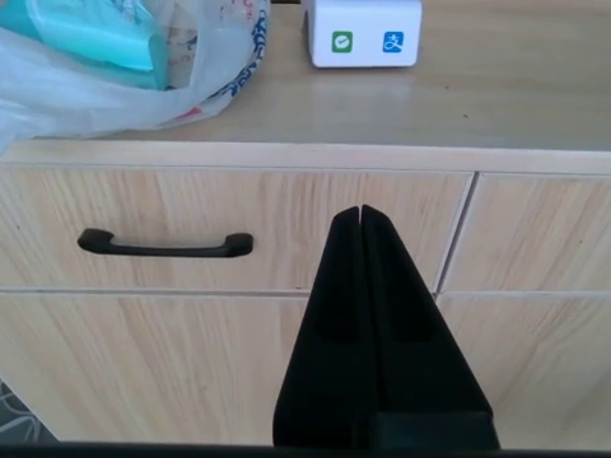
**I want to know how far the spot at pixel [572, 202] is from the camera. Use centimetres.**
27.6 centimetres

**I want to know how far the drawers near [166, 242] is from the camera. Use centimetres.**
30.5 centimetres

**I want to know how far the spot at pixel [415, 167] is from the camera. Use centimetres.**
25.8 centimetres

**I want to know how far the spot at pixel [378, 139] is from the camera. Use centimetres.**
25.6 centimetres

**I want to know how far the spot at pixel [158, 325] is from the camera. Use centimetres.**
37.2 centimetres

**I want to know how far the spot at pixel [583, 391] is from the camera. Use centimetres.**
46.3 centimetres

